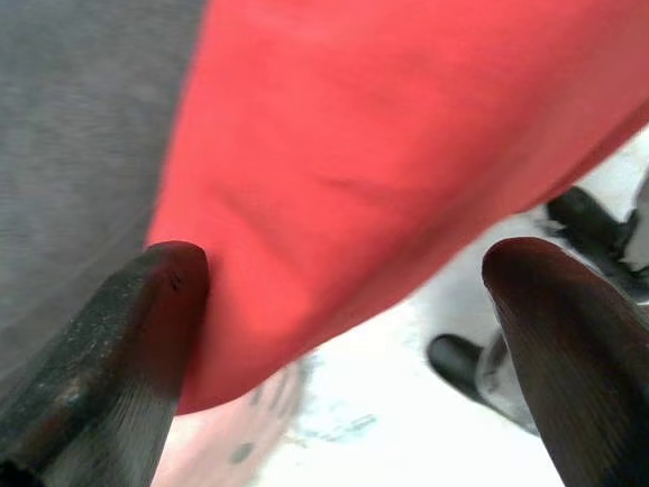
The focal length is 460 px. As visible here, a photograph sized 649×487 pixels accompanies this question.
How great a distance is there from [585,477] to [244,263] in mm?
65

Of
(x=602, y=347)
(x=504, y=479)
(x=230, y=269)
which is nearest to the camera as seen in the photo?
(x=602, y=347)

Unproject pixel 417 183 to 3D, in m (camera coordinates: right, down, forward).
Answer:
(0.015, -0.010, 0.073)

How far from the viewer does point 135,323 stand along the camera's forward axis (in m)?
0.065

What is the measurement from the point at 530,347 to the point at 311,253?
1.72 inches

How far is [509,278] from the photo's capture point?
89 millimetres

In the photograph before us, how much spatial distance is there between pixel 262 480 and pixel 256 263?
65.5cm

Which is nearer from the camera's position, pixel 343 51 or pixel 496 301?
pixel 343 51

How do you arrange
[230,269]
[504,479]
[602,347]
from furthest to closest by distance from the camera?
[504,479]
[230,269]
[602,347]

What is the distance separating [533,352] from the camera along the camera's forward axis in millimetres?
83

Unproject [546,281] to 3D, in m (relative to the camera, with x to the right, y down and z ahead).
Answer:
(0.039, 0.007, 0.080)

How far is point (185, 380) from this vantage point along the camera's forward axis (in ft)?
0.310

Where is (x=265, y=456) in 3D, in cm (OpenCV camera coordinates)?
(-7.3, 26.1, 56.4)

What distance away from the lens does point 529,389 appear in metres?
0.086

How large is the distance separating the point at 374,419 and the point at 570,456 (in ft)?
1.949

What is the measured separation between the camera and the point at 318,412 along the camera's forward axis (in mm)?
642

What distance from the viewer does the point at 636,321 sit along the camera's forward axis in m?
0.066

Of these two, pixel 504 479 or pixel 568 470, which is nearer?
pixel 568 470

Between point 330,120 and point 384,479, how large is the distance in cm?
64.2

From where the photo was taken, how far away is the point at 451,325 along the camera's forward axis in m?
0.627

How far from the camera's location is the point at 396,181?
7.2 centimetres

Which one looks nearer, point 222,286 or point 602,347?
point 602,347

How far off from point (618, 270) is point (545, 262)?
2.006 feet
